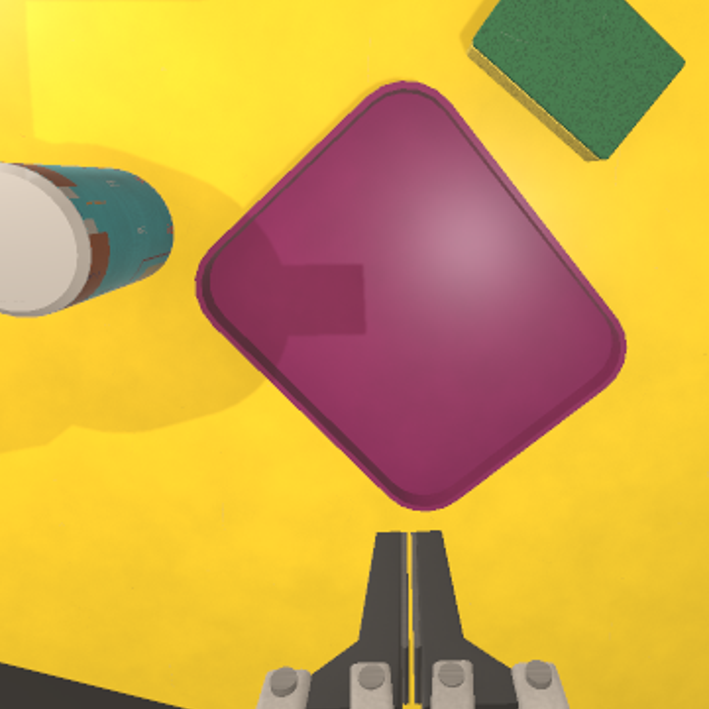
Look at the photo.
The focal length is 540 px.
In terms of depth, which comes first from the camera: the sponge seen at (x=574, y=52) or the tray seen at (x=411, y=301)?
the sponge
Checking: how far is the point at (x=226, y=10) from my camera right now (inches)? A rough figure will do.
around 13 inches
depth from camera for the point at (x=484, y=266)
(Unit: inches) A rough figure will do.
around 14 inches
If I drew a straight line from the sponge seen at (x=574, y=52) to the tray seen at (x=411, y=301), how long would it be (inches)? A rough figure will do.
around 7 inches
